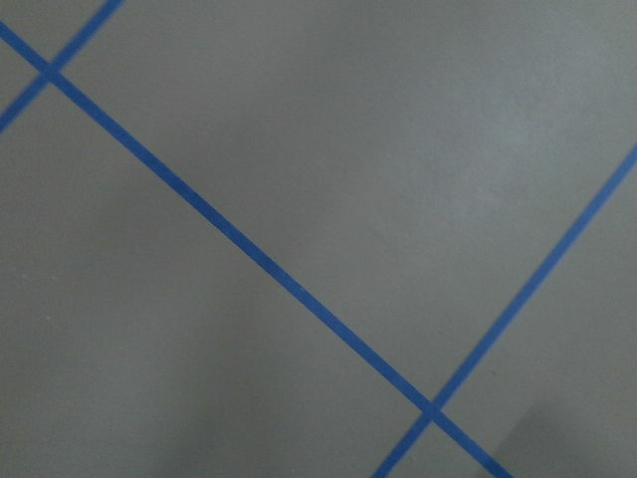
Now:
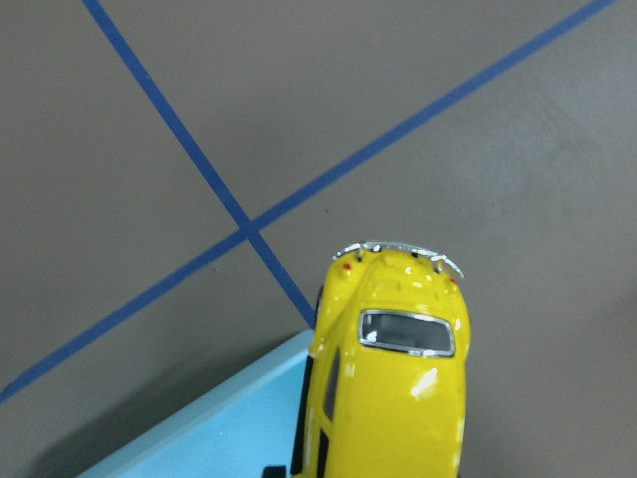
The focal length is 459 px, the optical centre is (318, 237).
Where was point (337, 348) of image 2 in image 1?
out of view
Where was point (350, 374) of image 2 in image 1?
out of view
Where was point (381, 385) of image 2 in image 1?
out of view
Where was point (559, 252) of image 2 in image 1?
out of view
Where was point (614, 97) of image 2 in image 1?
out of view
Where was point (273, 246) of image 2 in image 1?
[455, 421]
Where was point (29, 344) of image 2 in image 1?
out of view
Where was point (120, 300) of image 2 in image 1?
out of view
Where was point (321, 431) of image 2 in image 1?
out of view
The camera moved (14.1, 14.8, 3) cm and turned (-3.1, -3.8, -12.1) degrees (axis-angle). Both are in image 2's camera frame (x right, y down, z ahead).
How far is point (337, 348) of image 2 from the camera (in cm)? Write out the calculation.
Same point in image 1: out of view, so can't triangulate
Depth by eye ≈ 11.8 cm
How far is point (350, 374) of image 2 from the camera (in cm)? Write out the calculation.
Same point in image 1: out of view, so can't triangulate
Depth by eye ≈ 11.1 cm
